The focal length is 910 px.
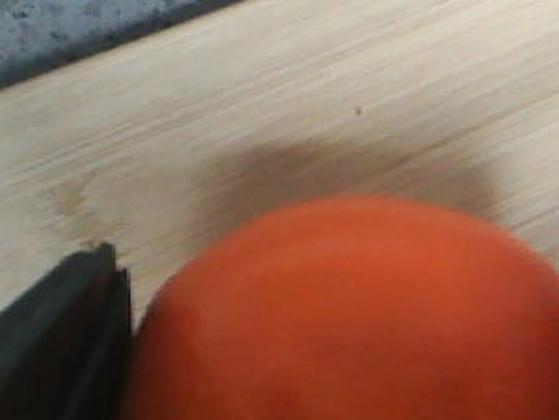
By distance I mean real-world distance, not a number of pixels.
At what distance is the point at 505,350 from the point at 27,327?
0.050 m

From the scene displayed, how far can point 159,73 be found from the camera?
148 millimetres

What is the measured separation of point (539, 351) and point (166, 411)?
0.042 metres

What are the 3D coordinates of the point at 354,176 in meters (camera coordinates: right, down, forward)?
(0.013, -0.006, 0.154)

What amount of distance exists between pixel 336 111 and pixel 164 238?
0.035 metres

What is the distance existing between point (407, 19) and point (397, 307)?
66 mm

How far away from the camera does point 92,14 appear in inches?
6.34

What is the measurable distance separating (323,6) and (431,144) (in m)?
0.030

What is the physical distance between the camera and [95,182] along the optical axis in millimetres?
149

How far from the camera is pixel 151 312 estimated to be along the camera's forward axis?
0.389 ft

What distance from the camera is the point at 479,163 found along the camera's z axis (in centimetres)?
15.7

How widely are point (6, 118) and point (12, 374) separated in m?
0.068

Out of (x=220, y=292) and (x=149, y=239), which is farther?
(x=149, y=239)

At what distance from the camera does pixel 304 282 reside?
0.106 meters

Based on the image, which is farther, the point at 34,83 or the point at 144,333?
the point at 34,83

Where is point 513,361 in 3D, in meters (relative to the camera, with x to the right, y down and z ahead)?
(0.026, 0.017, 0.102)

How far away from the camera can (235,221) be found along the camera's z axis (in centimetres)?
15.3

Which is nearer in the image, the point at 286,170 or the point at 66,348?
the point at 66,348

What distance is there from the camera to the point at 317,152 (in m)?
0.153

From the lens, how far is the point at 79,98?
0.483 feet

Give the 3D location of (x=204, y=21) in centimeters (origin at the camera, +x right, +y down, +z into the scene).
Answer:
(-1.2, -3.1, 14.8)
